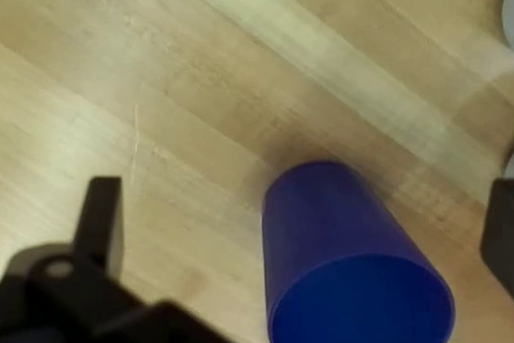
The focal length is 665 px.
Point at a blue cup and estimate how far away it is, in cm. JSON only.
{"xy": [323, 215], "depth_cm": 30.9}
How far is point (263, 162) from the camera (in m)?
0.365
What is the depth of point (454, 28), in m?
0.334
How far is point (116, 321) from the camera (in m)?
0.094
